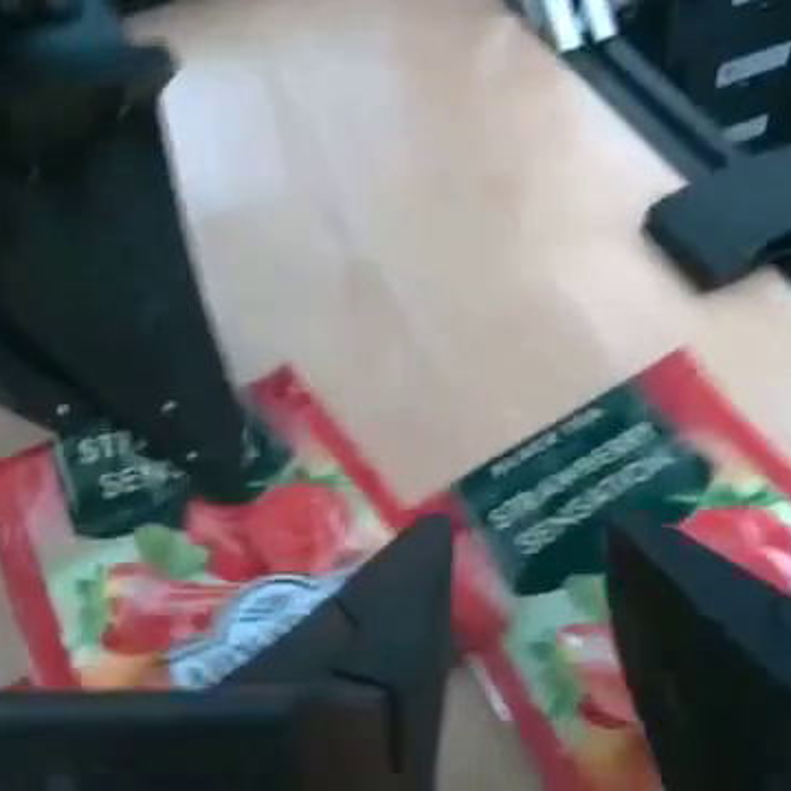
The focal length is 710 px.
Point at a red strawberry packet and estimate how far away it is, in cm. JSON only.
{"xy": [165, 581], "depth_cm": 12.4}
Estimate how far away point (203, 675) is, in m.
0.113
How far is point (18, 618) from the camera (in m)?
0.124
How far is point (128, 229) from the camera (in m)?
0.128
